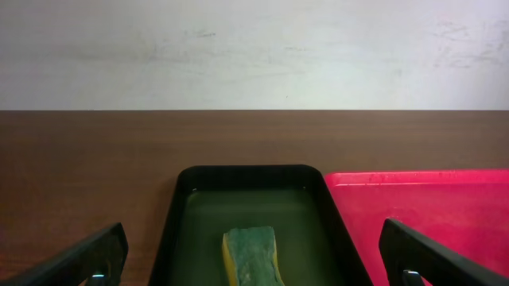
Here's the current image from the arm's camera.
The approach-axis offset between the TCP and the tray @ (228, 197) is 22 centimetres.
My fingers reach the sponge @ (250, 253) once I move 0 centimetres left, 13 centimetres down and 11 centimetres forward.
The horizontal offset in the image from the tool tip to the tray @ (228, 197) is 4 centimetres left.
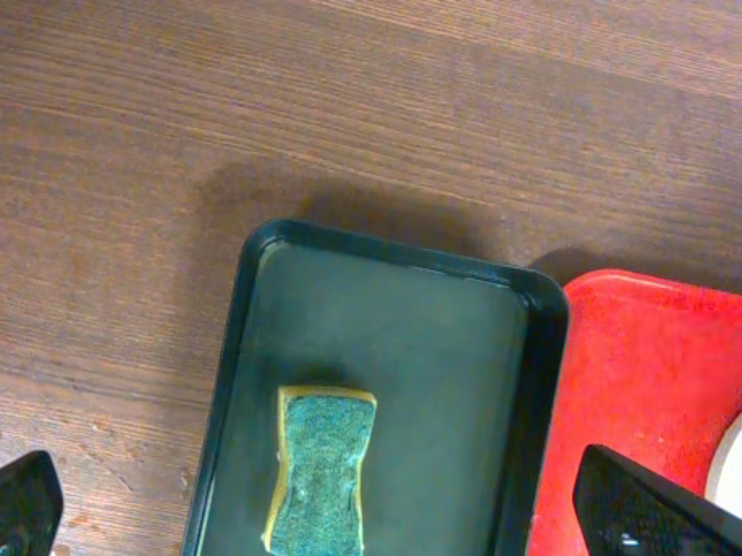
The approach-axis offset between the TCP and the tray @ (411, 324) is 22 centimetres.
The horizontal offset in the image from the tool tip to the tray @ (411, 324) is 6 centimetres right.
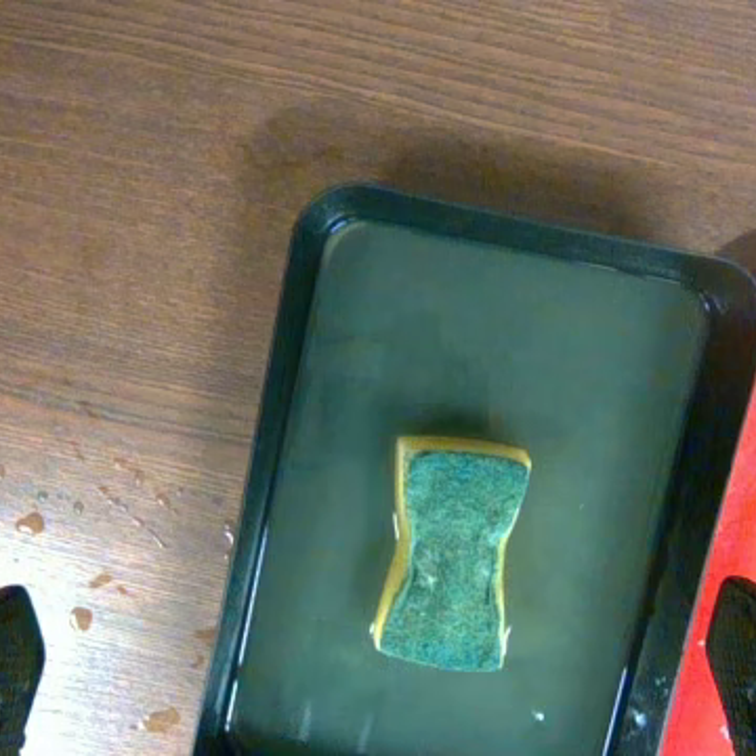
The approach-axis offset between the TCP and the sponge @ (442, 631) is 14 centimetres.
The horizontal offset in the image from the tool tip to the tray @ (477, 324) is 4 centimetres right.
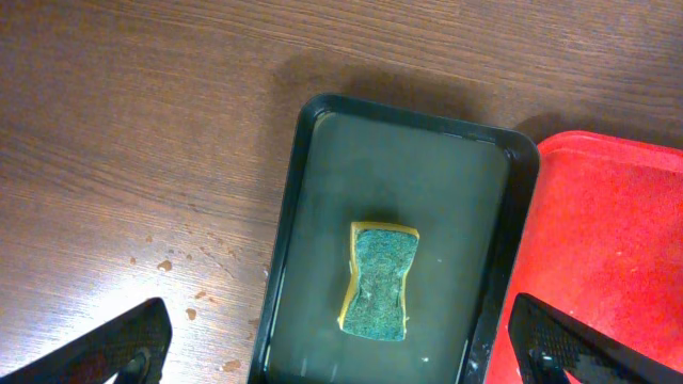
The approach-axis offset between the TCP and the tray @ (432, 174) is 21 centimetres.
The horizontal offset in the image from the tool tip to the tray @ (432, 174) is 8 centimetres right.
